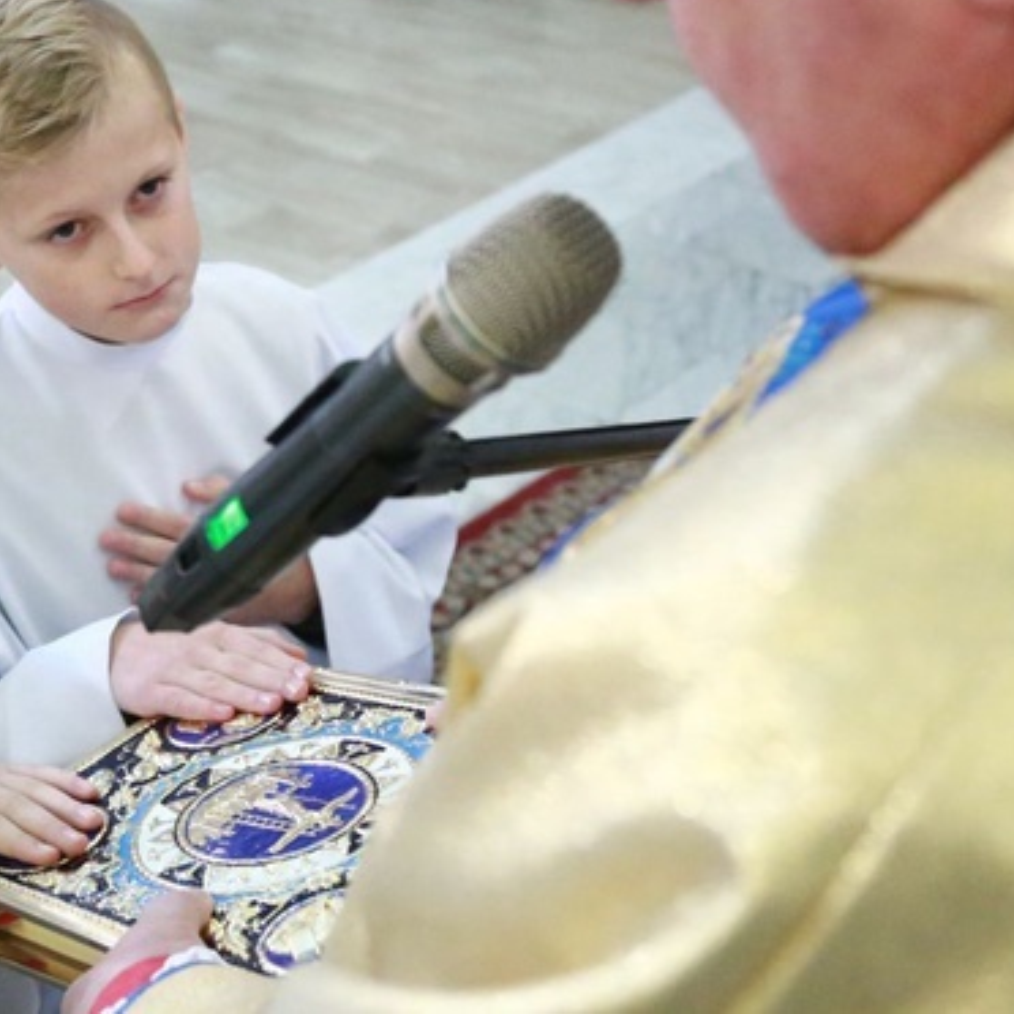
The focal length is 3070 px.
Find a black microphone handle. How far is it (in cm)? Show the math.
Location: (295, 494)
Edge pixels: (148, 628), (415, 388)
Span in pixels = √((415 - 148)² + (628 - 388)²) = 359 px
Real span ≈ 15.8 cm
Distance = focal length · real span / span in pixels = 3070 · 15.8 / 359 = 135.1 cm
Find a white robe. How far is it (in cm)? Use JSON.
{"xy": [58, 483], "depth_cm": 216.2}
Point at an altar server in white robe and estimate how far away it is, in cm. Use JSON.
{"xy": [96, 418], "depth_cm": 216.8}
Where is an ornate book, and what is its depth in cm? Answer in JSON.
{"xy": [208, 835], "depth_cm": 168.2}
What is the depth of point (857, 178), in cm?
125.6
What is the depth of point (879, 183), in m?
1.25
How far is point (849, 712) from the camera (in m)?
1.17
